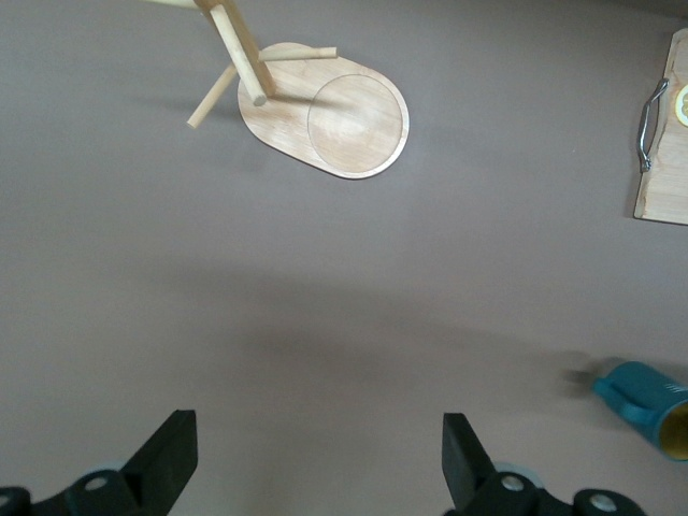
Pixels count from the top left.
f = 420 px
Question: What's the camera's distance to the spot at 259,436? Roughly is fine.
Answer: 0.59 metres

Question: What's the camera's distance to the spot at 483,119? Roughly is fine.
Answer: 0.53 metres

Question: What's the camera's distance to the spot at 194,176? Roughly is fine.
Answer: 0.53 metres

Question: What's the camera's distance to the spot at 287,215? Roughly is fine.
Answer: 0.54 metres

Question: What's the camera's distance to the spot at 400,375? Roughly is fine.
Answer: 0.58 metres

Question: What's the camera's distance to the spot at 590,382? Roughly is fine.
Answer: 0.59 metres

